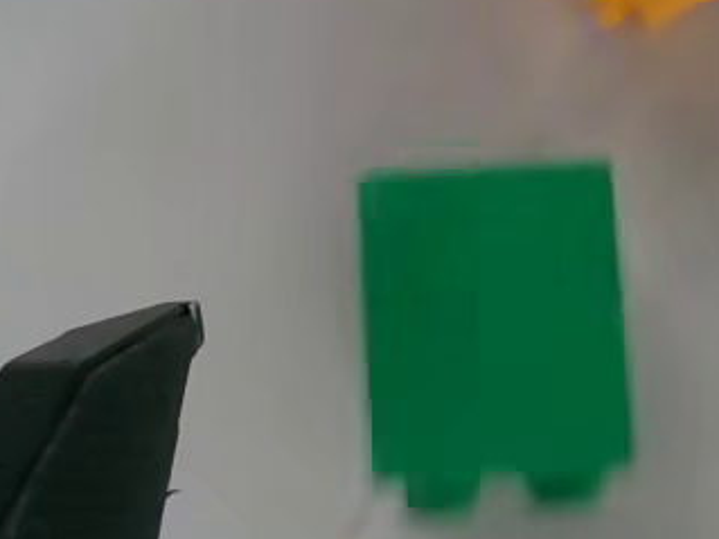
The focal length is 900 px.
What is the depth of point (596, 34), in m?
0.14
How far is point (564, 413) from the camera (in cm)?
10.6
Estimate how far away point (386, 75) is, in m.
0.14
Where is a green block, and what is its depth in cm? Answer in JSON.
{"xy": [492, 264], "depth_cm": 10.9}
